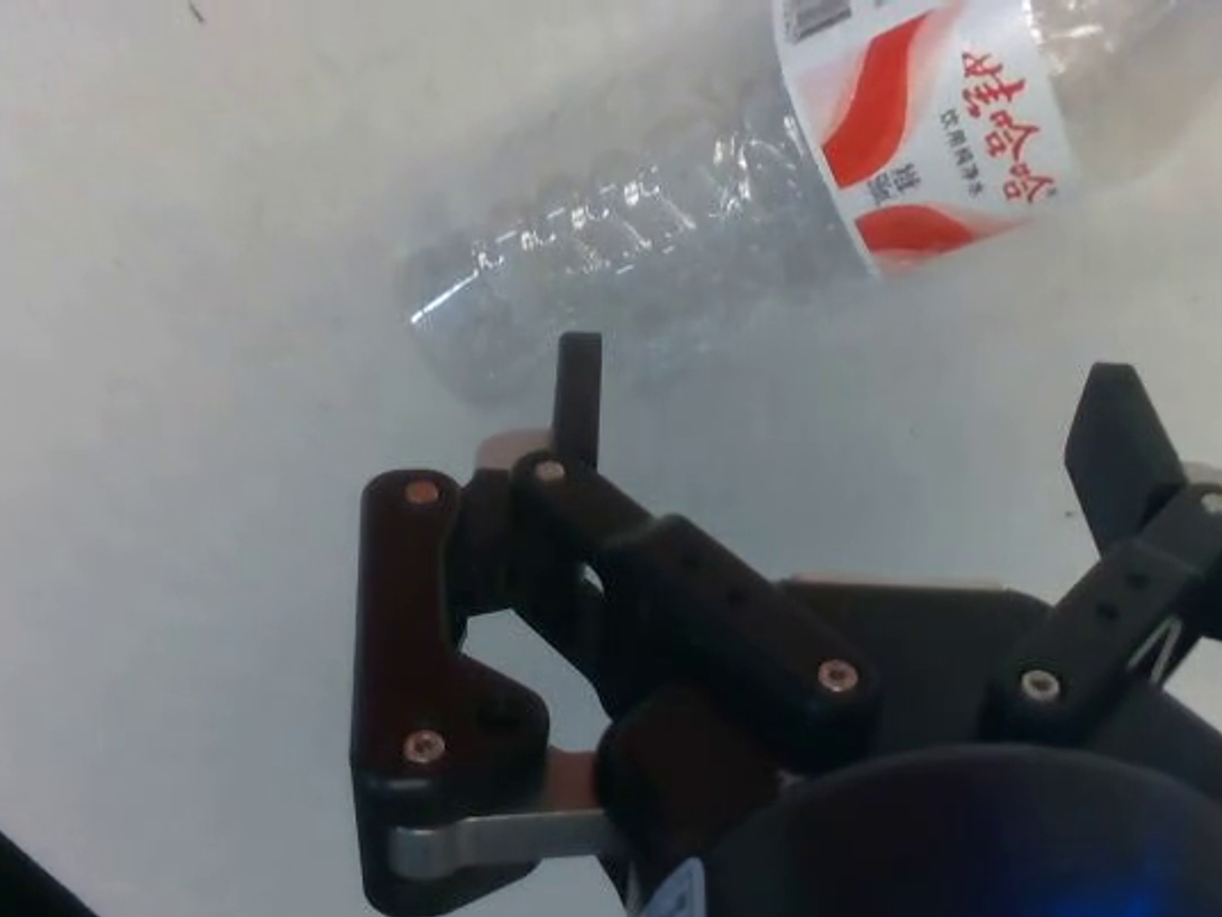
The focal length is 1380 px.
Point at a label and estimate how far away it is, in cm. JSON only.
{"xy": [924, 96], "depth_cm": 28.0}
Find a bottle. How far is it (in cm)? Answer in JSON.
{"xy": [755, 199], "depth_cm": 29.8}
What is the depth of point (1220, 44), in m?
0.330
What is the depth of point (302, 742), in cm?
52.7
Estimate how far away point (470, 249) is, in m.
0.377
